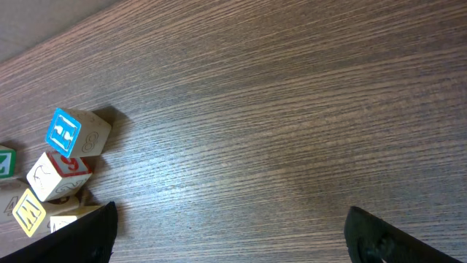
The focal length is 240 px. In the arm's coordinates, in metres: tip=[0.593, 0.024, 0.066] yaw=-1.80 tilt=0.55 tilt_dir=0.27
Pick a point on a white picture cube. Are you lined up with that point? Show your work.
White picture cube: pixel (13, 187)
Where the gripper would land: (260, 186)
Offset right in the image ≈ -0.236 m
Offset up in the image ≈ -0.015 m
Image right, in the arm's axes = (cos(yaw), sin(yaw)) = (cos(-1.80), sin(-1.80)) = (-0.227, -0.974)
Image up, in the arm's axes = (-sin(yaw), cos(yaw)) = (0.974, -0.227)
Move = offset right * image right + offset up * image up = -0.236 * (-0.227, -0.974) + (-0.015) * (0.974, -0.227) = (0.039, 0.233) m
Target = tip + move = (0.593, 0.024) + (0.039, 0.233) = (0.632, 0.257) m
Length of the move = sqrt(0.039^2 + 0.233^2) = 0.236 m
Lined up (within 0.02 m)? 0.236 >= 0.02, so no
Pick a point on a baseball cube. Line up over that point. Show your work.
Baseball cube: pixel (33, 212)
Where the gripper would land: (260, 186)
Offset right in the image ≈ -0.178 m
Offset up in the image ≈ -0.027 m
Image right, in the arm's axes = (cos(yaw), sin(yaw)) = (cos(-1.80), sin(-1.80)) = (-0.227, -0.974)
Image up, in the arm's axes = (-sin(yaw), cos(yaw)) = (0.974, -0.227)
Move = offset right * image right + offset up * image up = -0.178 * (-0.227, -0.974) + (-0.027) * (0.974, -0.227) = (0.014, 0.180) m
Target = tip + move = (0.593, 0.024) + (0.014, 0.180) = (0.607, 0.204) m
Length of the move = sqrt(0.014^2 + 0.180^2) = 0.181 m
Lined up already (within 0.02 m)? 0.181 >= 0.02, so no
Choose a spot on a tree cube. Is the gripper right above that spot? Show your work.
Tree cube: pixel (78, 131)
Where the gripper would land: (260, 186)
Offset right in the image ≈ -0.134 m
Offset up in the image ≈ 0.037 m
Image right, in the arm's axes = (cos(yaw), sin(yaw)) = (cos(-1.80), sin(-1.80)) = (-0.227, -0.974)
Image up, in the arm's axes = (-sin(yaw), cos(yaw)) = (0.974, -0.227)
Move = offset right * image right + offset up * image up = -0.134 * (-0.227, -0.974) + 0.037 * (0.974, -0.227) = (0.066, 0.122) m
Target = tip + move = (0.593, 0.024) + (0.066, 0.122) = (0.659, 0.146) m
Length of the move = sqrt(0.066^2 + 0.122^2) = 0.139 m
Lined up (within 0.02 m)? 0.139 >= 0.02, so no
